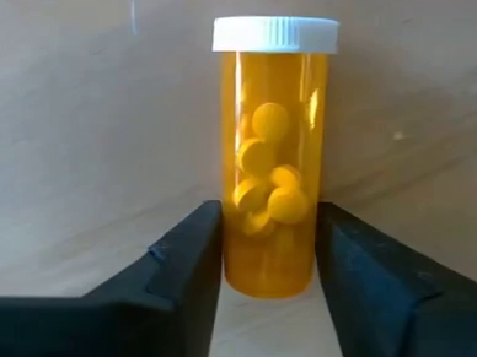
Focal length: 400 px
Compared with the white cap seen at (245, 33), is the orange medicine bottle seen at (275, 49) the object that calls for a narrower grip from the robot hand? no
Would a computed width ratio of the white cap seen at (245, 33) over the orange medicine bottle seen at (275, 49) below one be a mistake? no
